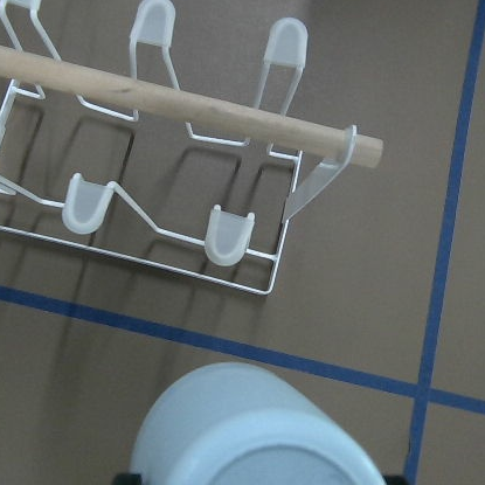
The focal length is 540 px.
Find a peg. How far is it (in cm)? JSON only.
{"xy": [230, 235], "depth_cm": 24.7}
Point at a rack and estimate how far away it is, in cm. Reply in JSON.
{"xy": [118, 97], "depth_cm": 24.2}
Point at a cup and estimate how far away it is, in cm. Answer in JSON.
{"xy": [253, 432], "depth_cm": 14.4}
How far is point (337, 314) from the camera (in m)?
0.399
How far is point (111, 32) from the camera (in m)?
0.437
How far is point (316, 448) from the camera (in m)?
0.146
